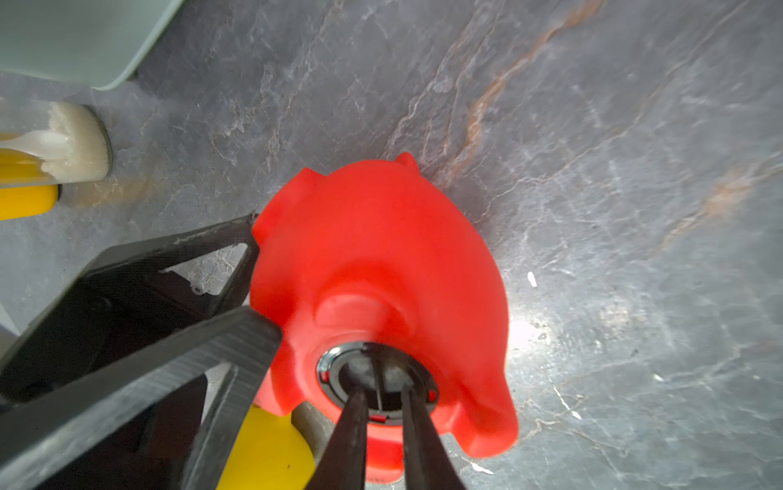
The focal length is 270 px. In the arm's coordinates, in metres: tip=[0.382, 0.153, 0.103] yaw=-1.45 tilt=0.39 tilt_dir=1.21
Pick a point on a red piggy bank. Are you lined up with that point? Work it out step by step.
Red piggy bank: pixel (381, 263)
Spot straight below the gripper: (384, 400)
Offset right in the picture ≈ -0.002 m
Offset up in the picture ≈ 0.047 m
Picture right, in the arm's axes = (cos(yaw), sin(yaw)) = (cos(-1.45), sin(-1.45)) = (0.121, -0.993)
Picture up, in the arm's axes = (-sin(yaw), cos(yaw)) = (0.993, 0.121)
Move = offset right × picture right + offset up × picture up = -0.002 × (0.121, -0.993) + 0.047 × (0.993, 0.121) = (0.046, 0.008) m
Goal = tip + move = (0.382, 0.153) + (0.046, 0.008) = (0.428, 0.161) m
Distance to move = √(0.046² + 0.008²) = 0.047 m
Lined up (within 0.02 m)? 0.047 ≥ 0.02, so no
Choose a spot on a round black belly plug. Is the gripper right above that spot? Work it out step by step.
Round black belly plug: pixel (393, 372)
Spot straight below the gripper: (384, 400)
Offset right in the picture ≈ 0.004 m
Offset up in the picture ≈ 0.013 m
Picture right, in the arm's axes = (cos(yaw), sin(yaw)) = (cos(-1.45), sin(-1.45)) = (0.121, -0.993)
Picture up, in the arm's axes = (-sin(yaw), cos(yaw)) = (0.993, 0.121)
Move = offset right × picture right + offset up × picture up = 0.004 × (0.121, -0.993) + 0.013 × (0.993, 0.121) = (0.013, -0.002) m
Goal = tip + move = (0.382, 0.153) + (0.013, -0.002) = (0.395, 0.151) m
Distance to move = √(0.013² + (-0.002)²) = 0.013 m
Lined up (within 0.02 m)? 0.013 < 0.02, so yes
